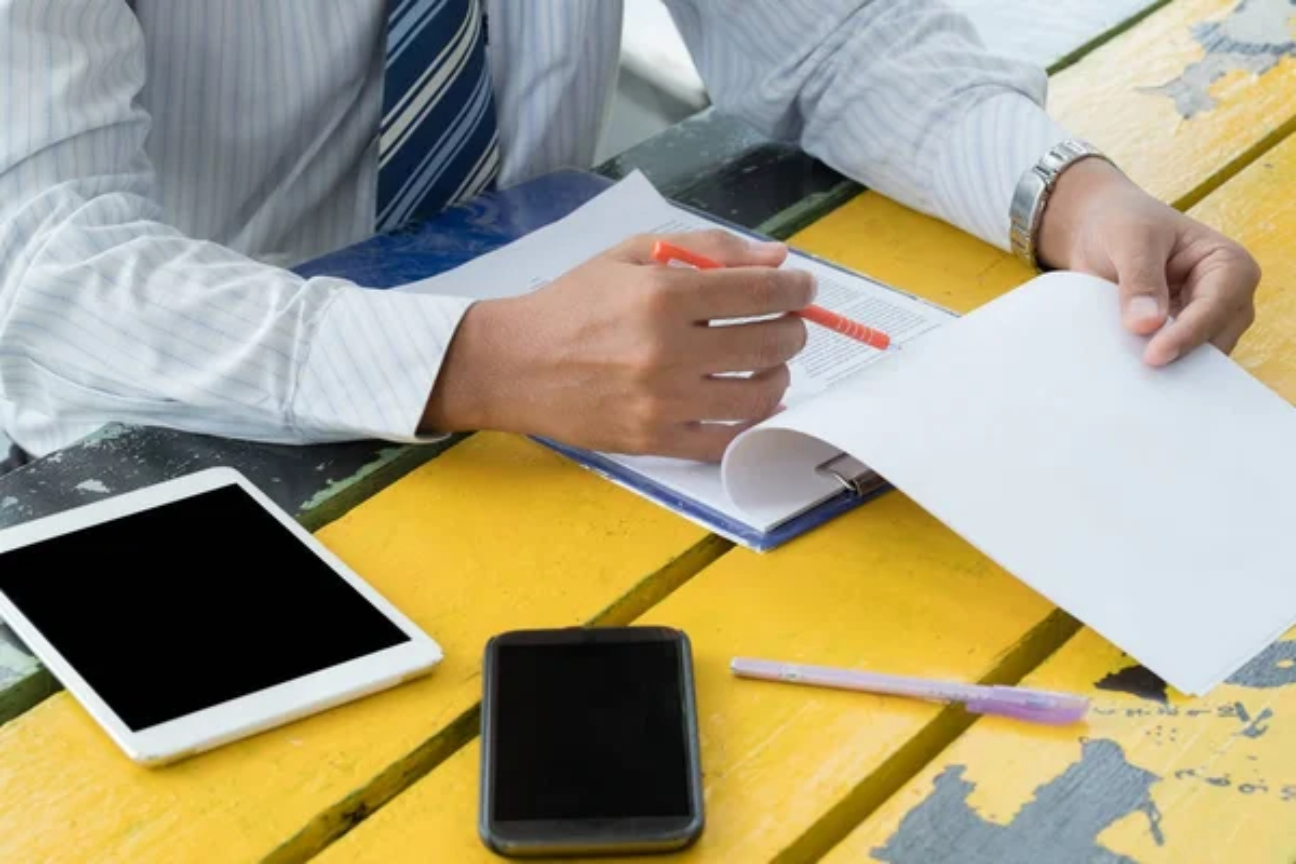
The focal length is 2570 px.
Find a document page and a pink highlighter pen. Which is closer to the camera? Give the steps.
Document page: pixel (666, 217), depth ≈ 125.8 cm
Pink highlighter pen: pixel (925, 692), depth ≈ 96.3 cm
Compare the depths: 96.3 < 125.8
Closer: pink highlighter pen
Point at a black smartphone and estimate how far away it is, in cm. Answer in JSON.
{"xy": [590, 741], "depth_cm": 92.6}
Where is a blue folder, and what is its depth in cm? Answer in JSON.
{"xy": [500, 232], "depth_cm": 127.8}
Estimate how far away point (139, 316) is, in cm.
110.1
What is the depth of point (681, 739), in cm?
93.1
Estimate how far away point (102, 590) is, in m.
0.996
